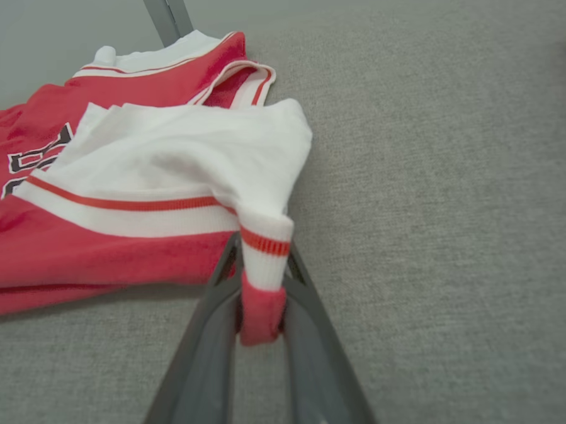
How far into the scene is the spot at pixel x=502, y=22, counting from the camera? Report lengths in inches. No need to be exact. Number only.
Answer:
8
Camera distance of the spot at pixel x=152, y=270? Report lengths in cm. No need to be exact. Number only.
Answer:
12
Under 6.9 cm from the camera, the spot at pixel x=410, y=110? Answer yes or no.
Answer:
no
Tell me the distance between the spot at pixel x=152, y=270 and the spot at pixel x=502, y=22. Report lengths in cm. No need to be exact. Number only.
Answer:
26
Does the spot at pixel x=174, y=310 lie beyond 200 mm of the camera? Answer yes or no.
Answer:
no
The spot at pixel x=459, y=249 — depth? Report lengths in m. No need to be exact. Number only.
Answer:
0.12
